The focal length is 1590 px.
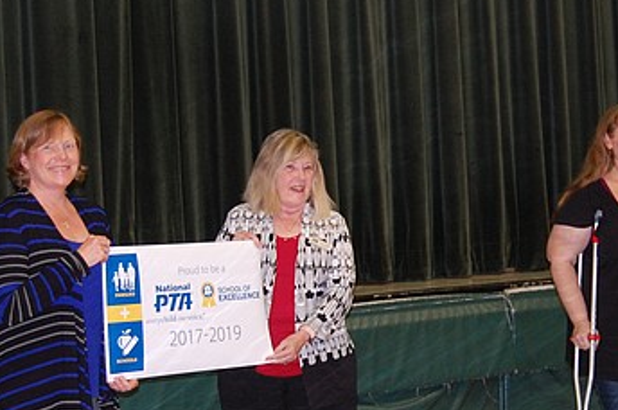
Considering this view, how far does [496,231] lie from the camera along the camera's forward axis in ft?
25.9

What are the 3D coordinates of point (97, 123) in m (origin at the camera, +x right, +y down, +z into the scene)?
(-0.85, -0.33, 6.46)

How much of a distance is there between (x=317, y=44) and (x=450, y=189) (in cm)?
105

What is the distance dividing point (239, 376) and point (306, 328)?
0.87ft

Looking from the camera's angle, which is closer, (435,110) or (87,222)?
(87,222)

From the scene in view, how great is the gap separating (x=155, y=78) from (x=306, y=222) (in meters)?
2.06

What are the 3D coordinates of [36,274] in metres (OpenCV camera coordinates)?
(-0.72, 0.18, 4.29)

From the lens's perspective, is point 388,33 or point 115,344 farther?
point 388,33

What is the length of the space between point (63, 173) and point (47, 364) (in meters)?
0.52

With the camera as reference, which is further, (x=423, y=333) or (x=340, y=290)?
(x=423, y=333)

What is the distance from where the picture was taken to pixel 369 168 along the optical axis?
7.40 meters

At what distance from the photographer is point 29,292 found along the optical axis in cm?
427

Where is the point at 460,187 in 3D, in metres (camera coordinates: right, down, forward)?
(0.74, -0.08, 7.70)

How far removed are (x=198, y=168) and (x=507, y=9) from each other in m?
2.07

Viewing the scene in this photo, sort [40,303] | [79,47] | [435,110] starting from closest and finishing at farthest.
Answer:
[40,303] < [79,47] < [435,110]

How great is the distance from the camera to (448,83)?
7695 mm

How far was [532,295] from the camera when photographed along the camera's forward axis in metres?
7.21

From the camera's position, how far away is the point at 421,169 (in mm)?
7575

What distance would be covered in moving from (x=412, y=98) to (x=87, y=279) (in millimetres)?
3287

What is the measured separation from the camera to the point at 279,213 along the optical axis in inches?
188

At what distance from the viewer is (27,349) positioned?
14.1 feet

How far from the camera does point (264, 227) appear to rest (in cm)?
481

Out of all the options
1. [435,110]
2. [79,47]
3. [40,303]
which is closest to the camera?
[40,303]
